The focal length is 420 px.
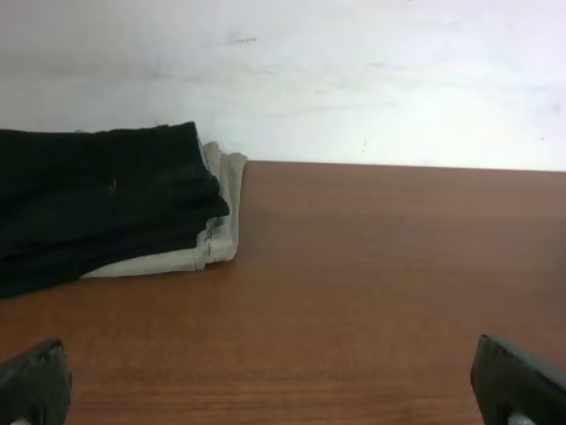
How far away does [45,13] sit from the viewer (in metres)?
0.540

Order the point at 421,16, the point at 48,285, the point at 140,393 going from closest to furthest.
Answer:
the point at 140,393 < the point at 48,285 < the point at 421,16

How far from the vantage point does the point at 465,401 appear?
0.293 metres

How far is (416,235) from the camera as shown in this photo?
0.480 m

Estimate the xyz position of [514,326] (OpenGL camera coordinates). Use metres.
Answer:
(0.199, -0.099, -0.361)

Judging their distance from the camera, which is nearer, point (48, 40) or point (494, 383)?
point (494, 383)

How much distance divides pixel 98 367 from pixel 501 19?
0.619 metres

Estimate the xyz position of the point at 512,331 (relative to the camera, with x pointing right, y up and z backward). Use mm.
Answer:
(195, -101, -355)

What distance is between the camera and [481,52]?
0.576m

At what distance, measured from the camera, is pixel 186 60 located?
57.6cm

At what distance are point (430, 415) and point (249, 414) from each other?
122 millimetres

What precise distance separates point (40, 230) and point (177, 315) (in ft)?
0.487

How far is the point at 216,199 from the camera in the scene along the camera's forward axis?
42.1 centimetres

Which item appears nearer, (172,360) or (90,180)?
(172,360)

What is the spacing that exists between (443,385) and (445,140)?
0.432 meters

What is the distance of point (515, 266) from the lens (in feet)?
1.430

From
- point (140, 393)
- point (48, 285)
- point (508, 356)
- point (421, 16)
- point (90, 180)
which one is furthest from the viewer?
point (421, 16)

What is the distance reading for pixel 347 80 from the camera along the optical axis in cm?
59.3

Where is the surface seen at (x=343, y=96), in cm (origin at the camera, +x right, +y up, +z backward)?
(8.7, 16.7, -60.5)

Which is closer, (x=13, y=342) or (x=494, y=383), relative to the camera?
(x=494, y=383)

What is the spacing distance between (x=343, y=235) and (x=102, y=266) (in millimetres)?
253

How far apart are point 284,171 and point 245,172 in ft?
0.186

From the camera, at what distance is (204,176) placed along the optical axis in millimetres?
441
